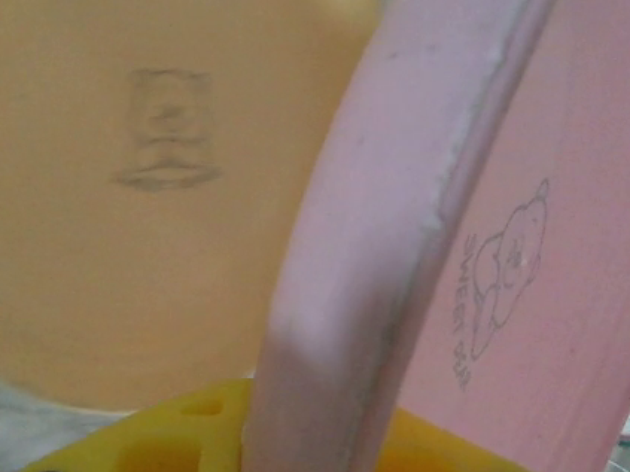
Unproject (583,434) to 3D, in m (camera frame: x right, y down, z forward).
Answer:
(0.083, 0.062, 0.187)

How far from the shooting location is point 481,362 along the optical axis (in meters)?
0.134

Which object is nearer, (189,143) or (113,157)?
(113,157)

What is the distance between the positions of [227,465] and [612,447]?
0.171 m

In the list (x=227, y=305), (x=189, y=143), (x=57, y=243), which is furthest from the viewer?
(x=227, y=305)

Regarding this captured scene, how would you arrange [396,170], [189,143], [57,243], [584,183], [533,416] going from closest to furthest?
[396,170]
[584,183]
[533,416]
[57,243]
[189,143]

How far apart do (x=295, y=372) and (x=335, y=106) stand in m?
0.235

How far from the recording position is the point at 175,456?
0.070 m

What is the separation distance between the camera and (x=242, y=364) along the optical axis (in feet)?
0.871

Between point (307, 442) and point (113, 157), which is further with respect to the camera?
point (113, 157)

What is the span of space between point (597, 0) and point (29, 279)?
0.174 meters

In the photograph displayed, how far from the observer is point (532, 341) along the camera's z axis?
0.489 ft

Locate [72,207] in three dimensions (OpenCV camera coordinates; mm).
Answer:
(-82, -10, 192)

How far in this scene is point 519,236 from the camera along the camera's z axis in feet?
0.402

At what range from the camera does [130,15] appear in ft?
0.631

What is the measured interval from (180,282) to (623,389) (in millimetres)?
161

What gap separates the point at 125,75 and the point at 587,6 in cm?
14.6

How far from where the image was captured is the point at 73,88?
183 mm

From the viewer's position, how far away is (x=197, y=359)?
9.68 inches

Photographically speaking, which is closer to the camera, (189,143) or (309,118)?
(189,143)

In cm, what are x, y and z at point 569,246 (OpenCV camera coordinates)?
(6.1, 0.2, 14.3)

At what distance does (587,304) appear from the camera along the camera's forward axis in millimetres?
166

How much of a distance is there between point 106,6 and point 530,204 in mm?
147
